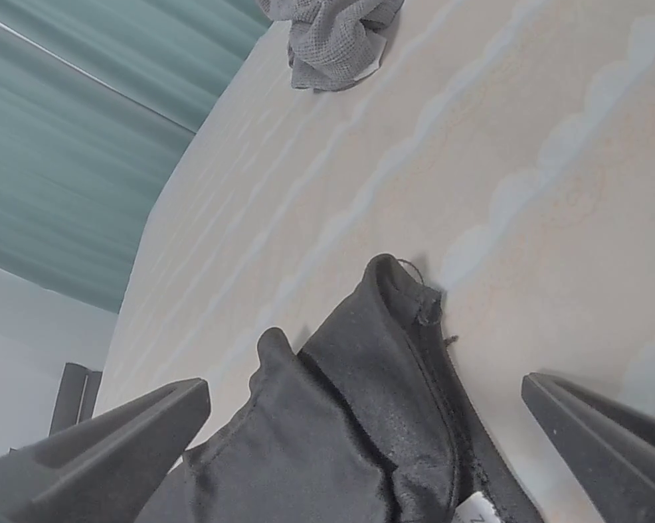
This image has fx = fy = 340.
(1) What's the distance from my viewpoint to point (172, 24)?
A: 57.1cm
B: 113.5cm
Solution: B
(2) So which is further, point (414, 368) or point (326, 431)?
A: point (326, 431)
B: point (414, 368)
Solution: A
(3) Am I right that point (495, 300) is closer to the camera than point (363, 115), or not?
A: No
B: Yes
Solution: B
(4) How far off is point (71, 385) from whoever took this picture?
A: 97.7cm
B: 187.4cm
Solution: B
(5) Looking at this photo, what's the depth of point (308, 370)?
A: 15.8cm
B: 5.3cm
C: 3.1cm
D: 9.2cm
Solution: A
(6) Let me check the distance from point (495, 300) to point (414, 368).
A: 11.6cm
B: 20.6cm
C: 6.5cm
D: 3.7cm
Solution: D
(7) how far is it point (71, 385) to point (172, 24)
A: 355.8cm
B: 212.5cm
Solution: B
